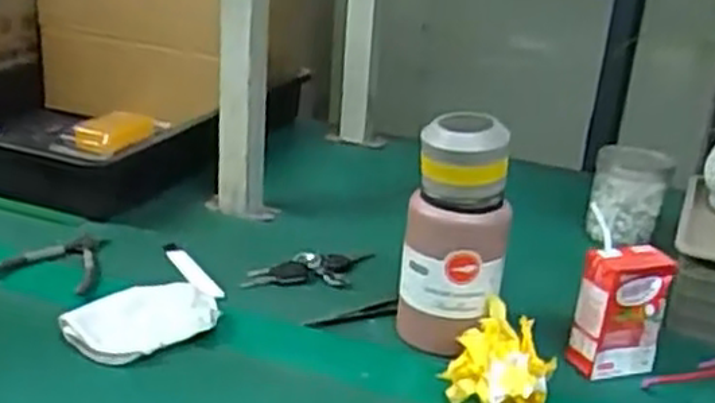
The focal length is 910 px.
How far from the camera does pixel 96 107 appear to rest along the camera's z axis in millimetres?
1301

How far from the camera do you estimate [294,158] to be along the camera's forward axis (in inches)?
49.48

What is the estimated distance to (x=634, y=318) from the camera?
783 mm

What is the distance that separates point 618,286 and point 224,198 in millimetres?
485

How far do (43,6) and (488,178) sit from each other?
77.5cm

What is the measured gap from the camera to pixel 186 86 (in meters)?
1.246

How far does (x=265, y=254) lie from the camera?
949 mm

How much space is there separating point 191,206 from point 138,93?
273mm

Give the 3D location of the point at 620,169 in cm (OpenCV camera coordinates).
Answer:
(30.0, -3.5, 106.6)

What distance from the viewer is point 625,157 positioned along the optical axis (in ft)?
3.488

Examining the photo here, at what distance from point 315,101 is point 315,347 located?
689mm

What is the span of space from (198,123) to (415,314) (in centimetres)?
46.8

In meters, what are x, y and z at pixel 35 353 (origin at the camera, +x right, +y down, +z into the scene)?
(-0.272, 0.128, 0.743)

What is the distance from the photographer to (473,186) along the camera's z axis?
753mm

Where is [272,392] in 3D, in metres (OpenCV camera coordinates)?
(-0.069, 0.155, 0.722)

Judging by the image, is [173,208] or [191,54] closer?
[173,208]

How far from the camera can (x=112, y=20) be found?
4.063ft

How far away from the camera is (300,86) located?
138.5 centimetres

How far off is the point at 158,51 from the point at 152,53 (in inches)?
0.44
